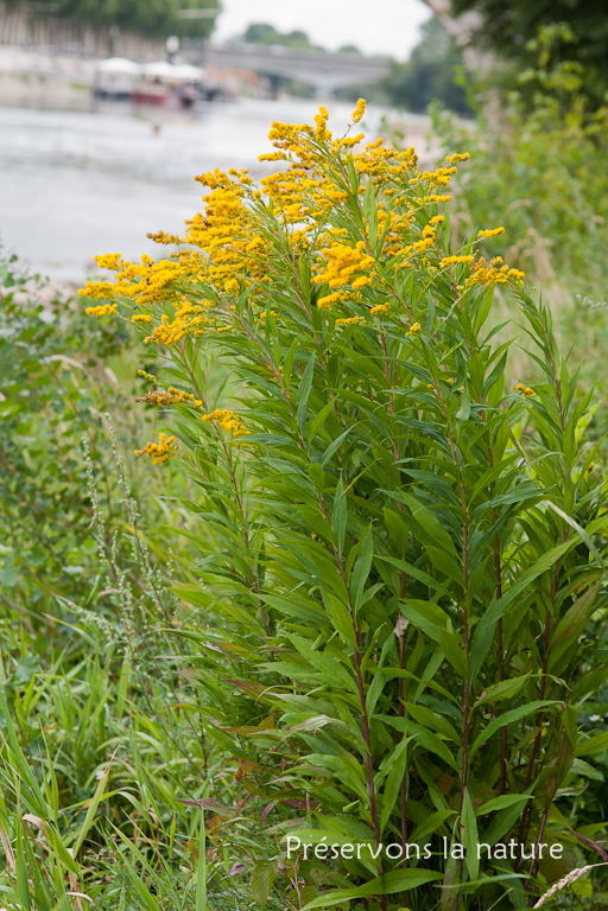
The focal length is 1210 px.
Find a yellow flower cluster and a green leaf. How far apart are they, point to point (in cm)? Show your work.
Yellow flower cluster: pixel (295, 237), depth: about 157.0 cm
Green leaf: pixel (378, 887), depth: about 155.7 cm
Gap in the image plane: about 84.4 cm
Depth gap = 157.0 - 155.7 = 1.3 cm
Straight-line distance = sqrt(gap in the image plane^2 + depth gap^2) = sqrt(84.4^2 + 1.3^2) = 84.4 cm
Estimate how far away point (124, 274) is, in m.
1.57
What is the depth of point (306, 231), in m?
1.57
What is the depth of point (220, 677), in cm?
158.8
